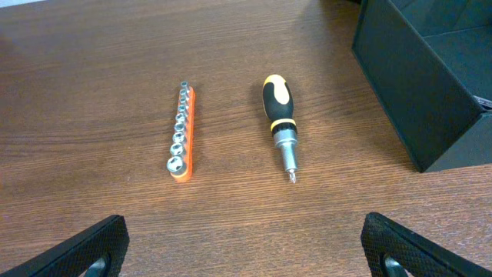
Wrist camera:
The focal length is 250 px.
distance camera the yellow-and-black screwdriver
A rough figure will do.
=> 25 cm
